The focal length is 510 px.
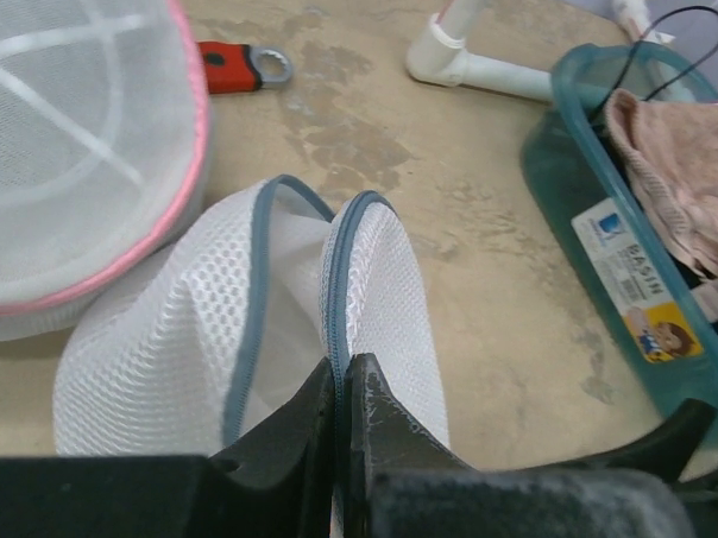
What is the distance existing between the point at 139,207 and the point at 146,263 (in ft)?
0.081

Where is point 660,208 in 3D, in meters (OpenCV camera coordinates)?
(0.218, -0.044, 0.361)

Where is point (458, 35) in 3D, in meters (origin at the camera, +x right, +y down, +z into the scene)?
(0.075, -0.176, 0.384)

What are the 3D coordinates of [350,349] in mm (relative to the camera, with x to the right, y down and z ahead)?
(-2, 21, 134)

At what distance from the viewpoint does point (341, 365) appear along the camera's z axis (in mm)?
129

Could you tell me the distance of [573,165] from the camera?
0.386m

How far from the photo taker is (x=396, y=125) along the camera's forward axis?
39.7cm

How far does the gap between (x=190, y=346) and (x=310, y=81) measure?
270 millimetres

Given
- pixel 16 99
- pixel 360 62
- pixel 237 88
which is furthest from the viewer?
pixel 360 62

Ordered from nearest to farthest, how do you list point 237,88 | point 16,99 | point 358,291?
point 358,291
point 16,99
point 237,88

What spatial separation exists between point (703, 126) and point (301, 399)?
479 mm

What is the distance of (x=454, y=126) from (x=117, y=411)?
34.4 centimetres

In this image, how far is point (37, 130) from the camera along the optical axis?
0.170m

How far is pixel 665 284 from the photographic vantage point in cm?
33.2

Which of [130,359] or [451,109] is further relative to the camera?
[451,109]

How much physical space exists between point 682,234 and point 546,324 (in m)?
0.114

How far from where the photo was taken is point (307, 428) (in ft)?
0.307

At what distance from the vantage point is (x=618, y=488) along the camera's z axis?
3.2cm

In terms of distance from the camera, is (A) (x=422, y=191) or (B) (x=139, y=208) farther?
(A) (x=422, y=191)

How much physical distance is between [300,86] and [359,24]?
3.98 inches

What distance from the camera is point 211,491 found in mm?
38

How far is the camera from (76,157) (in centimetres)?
17.9

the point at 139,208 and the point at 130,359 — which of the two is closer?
the point at 130,359
